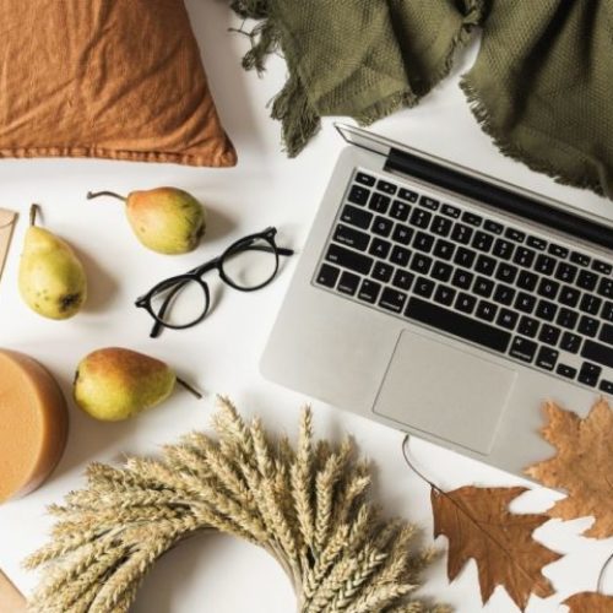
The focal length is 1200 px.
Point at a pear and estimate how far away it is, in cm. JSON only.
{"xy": [123, 384], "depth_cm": 99.8}
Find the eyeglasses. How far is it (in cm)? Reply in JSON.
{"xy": [195, 292], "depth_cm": 104.4}
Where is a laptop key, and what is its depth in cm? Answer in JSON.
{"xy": [457, 325], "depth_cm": 102.1}
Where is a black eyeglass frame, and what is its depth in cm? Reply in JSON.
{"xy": [202, 283], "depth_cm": 103.8}
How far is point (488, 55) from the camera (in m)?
1.031
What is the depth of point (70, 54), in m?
0.951
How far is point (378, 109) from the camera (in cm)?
104.3
